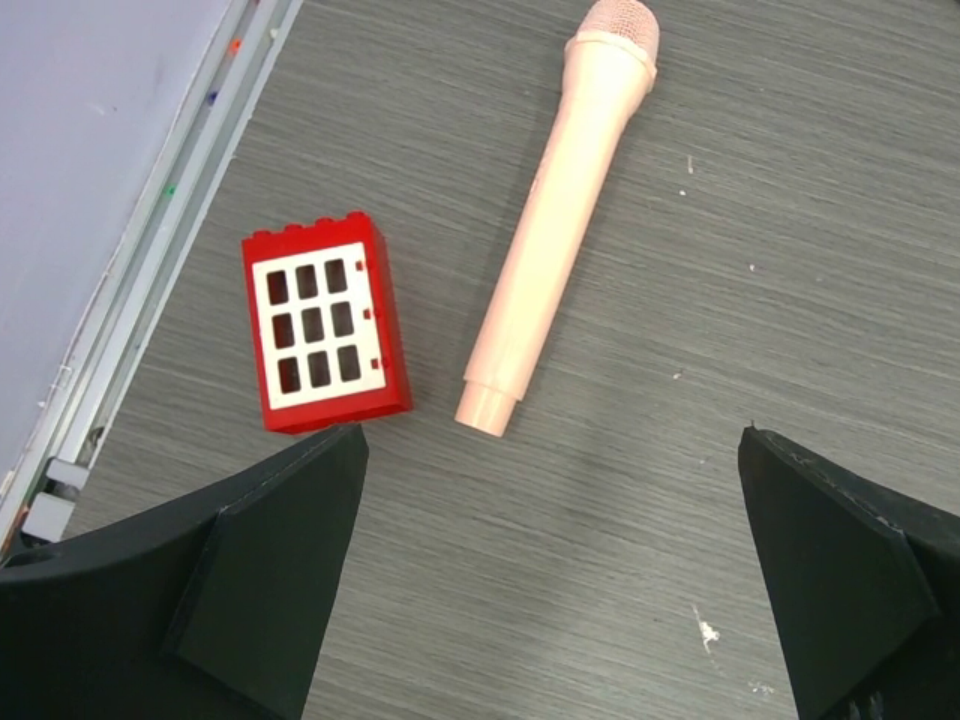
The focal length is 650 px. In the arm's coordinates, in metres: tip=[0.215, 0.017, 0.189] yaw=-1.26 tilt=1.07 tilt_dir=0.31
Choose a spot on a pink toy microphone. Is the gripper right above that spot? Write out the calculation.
Pink toy microphone: at (557, 210)
Spot straight below the gripper: (554, 469)
Gap right in the picture ≈ 0.002 m
Gap up in the picture ≈ 0.124 m
Picture right, in the arm's axes = (cos(yaw), sin(yaw)) = (cos(-1.26), sin(-1.26)) = (0.306, -0.952)
Picture up, in the arm's axes = (-sin(yaw), cos(yaw)) = (0.952, 0.306)
Move = gap right × picture right + gap up × picture up = 0.002 × (0.306, -0.952) + 0.124 × (0.952, 0.306) = (0.119, 0.036) m
New position = tip + move = (0.215, 0.017) + (0.119, 0.036) = (0.334, 0.053) m
Length of the move = √(0.119² + 0.036²) = 0.124 m
Lined up (within 0.02 m)? 0.124 ≥ 0.02, so no
